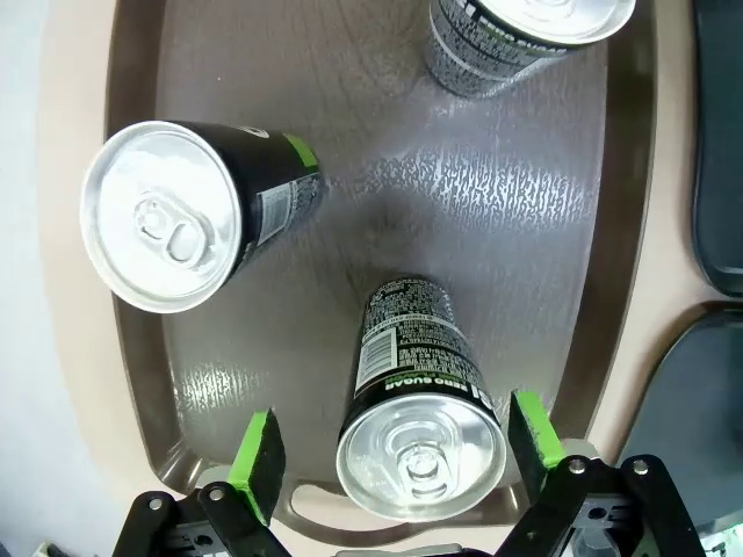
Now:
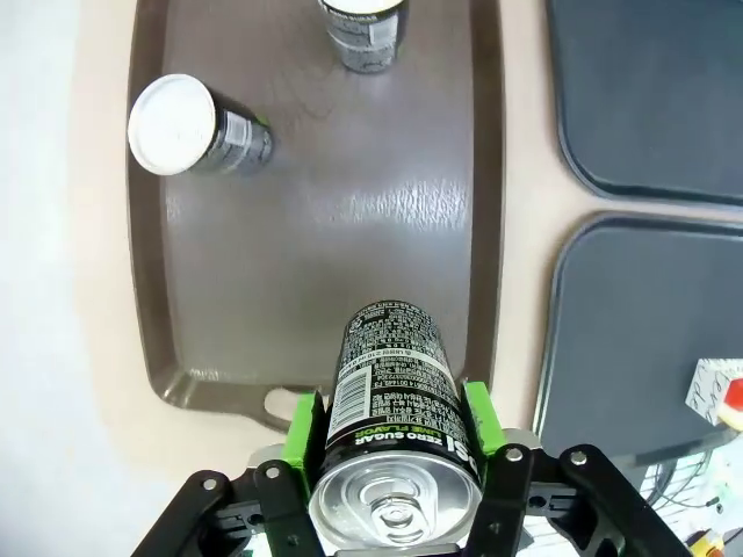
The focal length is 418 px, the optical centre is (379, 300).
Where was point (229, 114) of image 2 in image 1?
[264, 195]
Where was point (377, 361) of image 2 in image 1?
moved
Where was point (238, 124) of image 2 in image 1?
[279, 202]
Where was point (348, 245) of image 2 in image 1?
hidden
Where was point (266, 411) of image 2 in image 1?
[295, 513]
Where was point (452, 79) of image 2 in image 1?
[582, 122]
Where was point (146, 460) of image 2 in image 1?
hidden
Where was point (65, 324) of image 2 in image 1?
[46, 375]
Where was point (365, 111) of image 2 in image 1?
[460, 154]
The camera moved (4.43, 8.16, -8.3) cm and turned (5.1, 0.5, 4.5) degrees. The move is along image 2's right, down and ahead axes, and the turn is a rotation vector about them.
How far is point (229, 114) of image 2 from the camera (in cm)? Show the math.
Match in image 1: (264, 195)
Lens distortion: too large to triangulate
Depth by eye ≈ 19.9 cm
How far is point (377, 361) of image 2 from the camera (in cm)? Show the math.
Match in image 1: it moved, so can't triangulate
Depth by eye ≈ 14.5 cm
